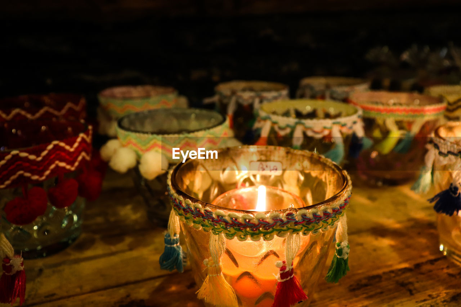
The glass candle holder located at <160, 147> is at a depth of 27.0 cm.
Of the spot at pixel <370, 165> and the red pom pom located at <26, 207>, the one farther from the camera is the spot at pixel <370, 165>.
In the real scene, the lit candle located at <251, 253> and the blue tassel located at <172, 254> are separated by 4.5 cm, point to point.
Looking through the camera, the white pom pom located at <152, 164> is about 26.7 cm away.
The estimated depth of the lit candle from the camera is 20.1 cm.
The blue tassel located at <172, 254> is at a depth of 21.9 cm.
